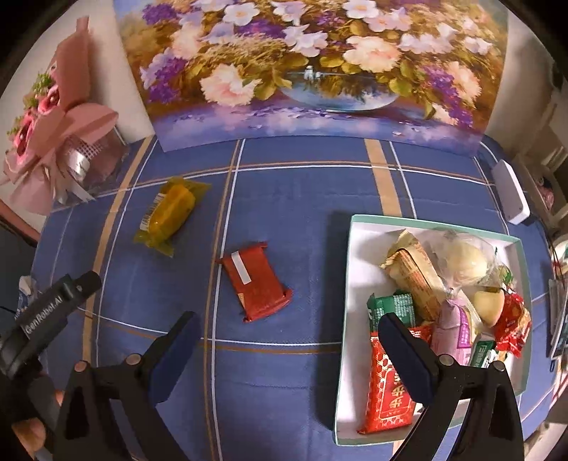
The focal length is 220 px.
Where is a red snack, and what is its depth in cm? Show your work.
Location: (256, 280)
Opposite edges: (240, 248), (271, 314)
Size in the image = √((271 − 240)² + (314 − 248)²) = 73 px
Physical size ≈ 7.2 cm
Depth = focal length × physical size ÷ size in the image = 220 × 7.2 ÷ 73 = 21.7 cm
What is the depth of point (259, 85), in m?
0.239
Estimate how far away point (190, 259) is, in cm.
24.5
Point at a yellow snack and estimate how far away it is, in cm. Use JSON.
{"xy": [170, 213], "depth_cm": 23.3}
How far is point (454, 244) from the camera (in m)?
0.182
